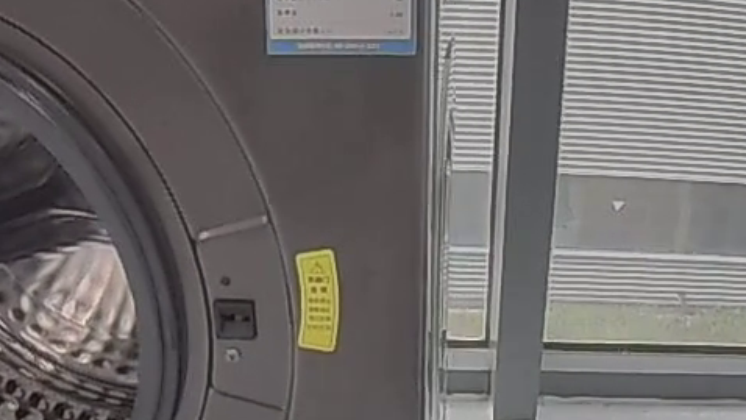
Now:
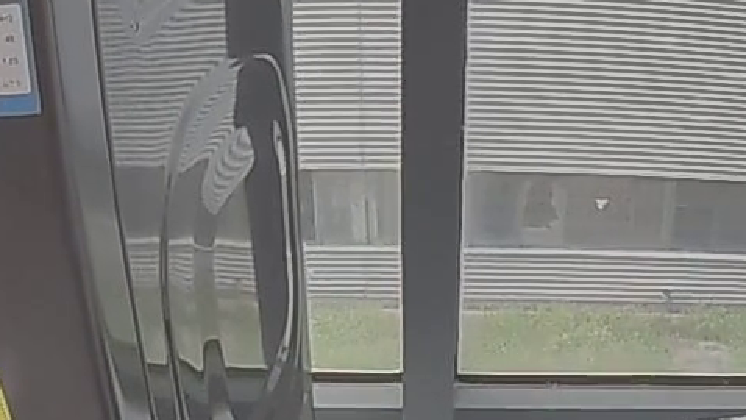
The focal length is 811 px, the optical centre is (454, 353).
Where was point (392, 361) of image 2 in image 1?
[481, 331]
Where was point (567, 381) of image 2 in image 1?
[635, 350]
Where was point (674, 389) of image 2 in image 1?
[738, 357]
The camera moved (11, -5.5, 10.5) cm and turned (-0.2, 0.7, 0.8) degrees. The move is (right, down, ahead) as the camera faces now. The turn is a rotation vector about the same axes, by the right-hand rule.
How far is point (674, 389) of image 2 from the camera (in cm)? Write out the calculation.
Same point in image 1: (738, 357)
Lens distortion: too large to triangulate
Depth ≈ 118.4 cm
